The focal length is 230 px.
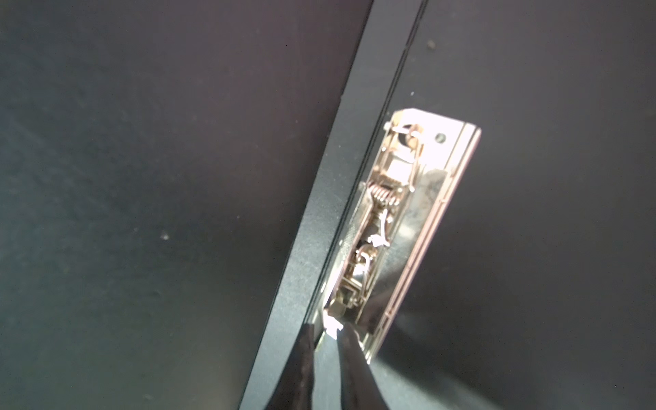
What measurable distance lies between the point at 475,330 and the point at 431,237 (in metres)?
0.035

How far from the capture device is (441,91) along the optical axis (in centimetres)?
8.3

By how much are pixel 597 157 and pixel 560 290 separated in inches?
1.56

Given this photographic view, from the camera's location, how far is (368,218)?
95mm

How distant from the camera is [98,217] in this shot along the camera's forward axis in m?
0.073

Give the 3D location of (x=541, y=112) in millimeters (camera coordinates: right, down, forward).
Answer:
(68, -28, 73)

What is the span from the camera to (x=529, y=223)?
76mm

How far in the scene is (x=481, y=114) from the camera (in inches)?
3.11

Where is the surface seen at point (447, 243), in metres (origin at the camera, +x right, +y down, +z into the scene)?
(0.045, 0.013, 0.086)

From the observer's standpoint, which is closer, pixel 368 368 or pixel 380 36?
pixel 368 368

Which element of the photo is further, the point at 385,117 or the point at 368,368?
the point at 385,117

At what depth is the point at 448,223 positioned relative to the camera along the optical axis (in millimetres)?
85

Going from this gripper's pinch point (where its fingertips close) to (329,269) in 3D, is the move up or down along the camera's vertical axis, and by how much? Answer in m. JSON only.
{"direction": "up", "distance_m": 0.023}

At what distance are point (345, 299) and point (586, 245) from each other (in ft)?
0.270

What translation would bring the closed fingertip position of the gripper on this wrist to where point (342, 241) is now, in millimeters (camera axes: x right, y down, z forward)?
(8, -36, 8)

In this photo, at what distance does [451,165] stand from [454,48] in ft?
0.126

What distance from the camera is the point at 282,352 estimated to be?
0.404 feet

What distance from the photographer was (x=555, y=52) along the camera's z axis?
7.1cm

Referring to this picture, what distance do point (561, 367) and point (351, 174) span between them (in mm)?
94

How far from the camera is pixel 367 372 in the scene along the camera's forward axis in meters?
0.067

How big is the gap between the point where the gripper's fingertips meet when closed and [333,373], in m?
0.026

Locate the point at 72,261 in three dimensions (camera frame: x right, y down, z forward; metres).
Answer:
(-0.081, 0.017, 0.073)

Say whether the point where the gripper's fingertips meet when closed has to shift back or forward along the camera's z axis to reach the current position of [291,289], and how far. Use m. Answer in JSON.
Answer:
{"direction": "forward", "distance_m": 0.024}

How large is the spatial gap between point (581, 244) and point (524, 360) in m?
0.041
